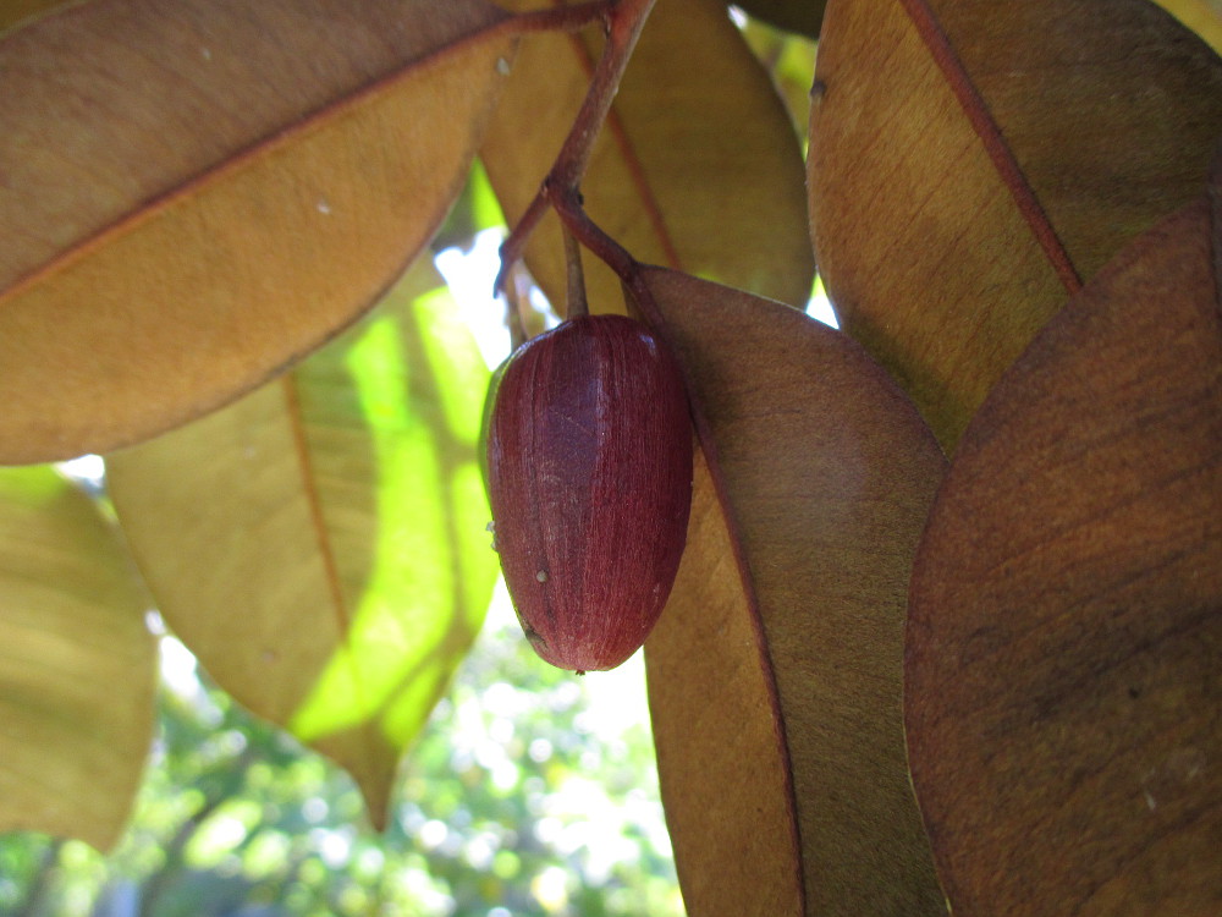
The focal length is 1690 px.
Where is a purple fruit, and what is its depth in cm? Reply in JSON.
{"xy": [590, 487], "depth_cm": 14.5}
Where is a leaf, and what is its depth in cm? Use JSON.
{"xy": [331, 533], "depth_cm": 21.3}
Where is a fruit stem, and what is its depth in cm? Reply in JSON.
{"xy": [574, 278], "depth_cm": 16.2}
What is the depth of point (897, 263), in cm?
14.8
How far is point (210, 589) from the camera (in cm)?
20.9
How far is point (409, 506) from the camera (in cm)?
21.1
